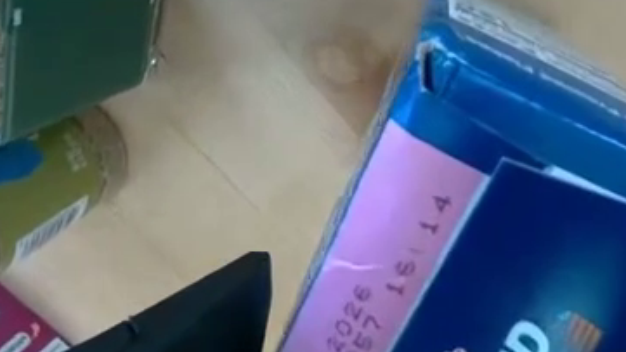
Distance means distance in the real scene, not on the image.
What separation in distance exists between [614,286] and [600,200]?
0.010 metres

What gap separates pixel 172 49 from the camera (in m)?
0.195

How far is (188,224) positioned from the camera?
21.9 centimetres

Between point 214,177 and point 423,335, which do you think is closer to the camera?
point 423,335

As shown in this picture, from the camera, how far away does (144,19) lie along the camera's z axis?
176mm

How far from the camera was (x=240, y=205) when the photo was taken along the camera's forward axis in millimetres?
211

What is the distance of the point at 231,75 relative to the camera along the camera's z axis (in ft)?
0.634

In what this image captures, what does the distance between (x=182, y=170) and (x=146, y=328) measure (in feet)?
0.459

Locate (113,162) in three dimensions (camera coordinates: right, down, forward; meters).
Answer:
(-0.069, -0.005, 0.205)

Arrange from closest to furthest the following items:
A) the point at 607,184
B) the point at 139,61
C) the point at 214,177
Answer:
the point at 607,184 → the point at 139,61 → the point at 214,177

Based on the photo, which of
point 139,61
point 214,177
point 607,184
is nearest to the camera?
point 607,184

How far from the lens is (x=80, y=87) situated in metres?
0.155

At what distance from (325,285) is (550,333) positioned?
0.026 metres

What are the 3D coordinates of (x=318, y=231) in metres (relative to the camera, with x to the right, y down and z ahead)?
(0.002, 0.020, 0.207)

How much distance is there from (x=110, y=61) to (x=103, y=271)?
10.5 cm

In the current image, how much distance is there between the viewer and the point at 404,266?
2.42 inches

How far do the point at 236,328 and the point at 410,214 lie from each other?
0.041 meters

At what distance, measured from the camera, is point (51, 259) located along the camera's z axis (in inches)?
9.42

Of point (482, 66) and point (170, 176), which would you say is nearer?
point (482, 66)

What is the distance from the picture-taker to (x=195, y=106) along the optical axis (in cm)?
20.1

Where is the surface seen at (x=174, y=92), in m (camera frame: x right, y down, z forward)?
(-0.047, -0.029, 0.200)

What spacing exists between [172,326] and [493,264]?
4.2 cm
